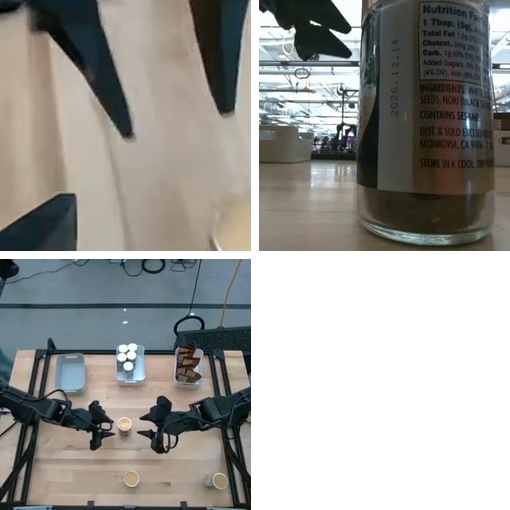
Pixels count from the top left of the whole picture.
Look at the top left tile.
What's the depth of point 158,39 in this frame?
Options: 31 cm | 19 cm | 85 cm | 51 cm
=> 51 cm
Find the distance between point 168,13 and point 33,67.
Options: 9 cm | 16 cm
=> 16 cm
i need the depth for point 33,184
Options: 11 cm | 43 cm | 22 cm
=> 43 cm
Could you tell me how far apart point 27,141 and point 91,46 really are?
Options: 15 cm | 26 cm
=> 26 cm
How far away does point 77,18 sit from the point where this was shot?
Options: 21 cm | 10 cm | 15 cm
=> 21 cm
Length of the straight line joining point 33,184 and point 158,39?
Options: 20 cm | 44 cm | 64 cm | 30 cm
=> 20 cm
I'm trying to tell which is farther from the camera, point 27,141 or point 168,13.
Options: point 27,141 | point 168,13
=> point 168,13
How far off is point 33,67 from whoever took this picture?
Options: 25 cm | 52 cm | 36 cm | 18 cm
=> 52 cm
